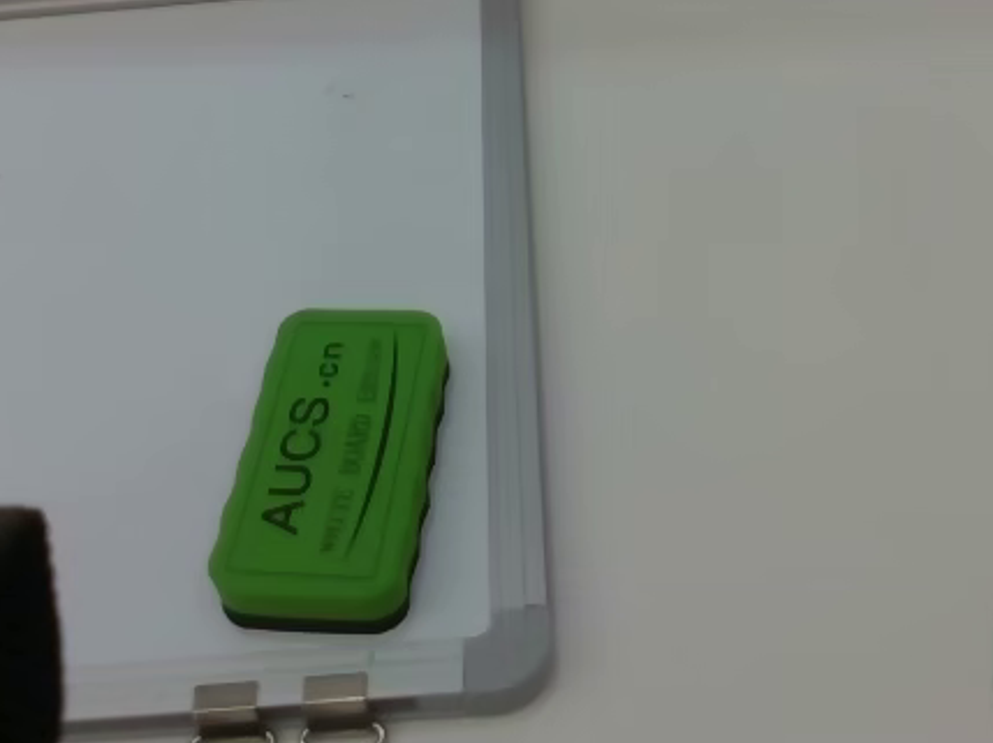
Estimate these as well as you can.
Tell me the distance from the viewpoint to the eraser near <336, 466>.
Around 42.3 centimeters.
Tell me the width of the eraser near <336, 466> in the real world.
Around 5.8 centimeters.
